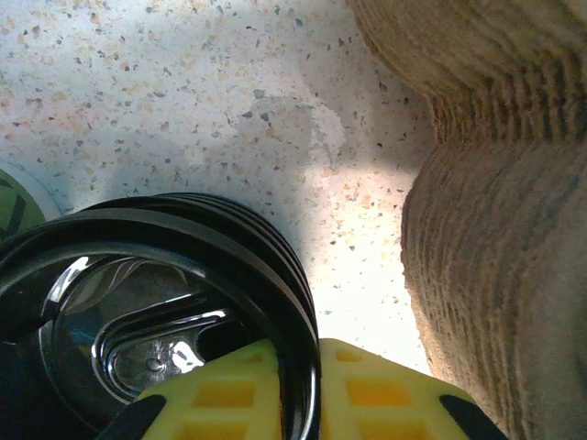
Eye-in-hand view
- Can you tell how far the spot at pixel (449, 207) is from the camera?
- About 8.4 cm
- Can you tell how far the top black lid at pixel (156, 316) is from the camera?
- About 9.9 cm
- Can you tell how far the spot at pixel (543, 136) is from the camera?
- About 6.0 cm
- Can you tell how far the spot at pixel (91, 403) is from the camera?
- About 10.3 cm
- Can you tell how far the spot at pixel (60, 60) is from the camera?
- About 13.0 cm
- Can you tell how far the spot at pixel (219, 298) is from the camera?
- About 9.7 cm
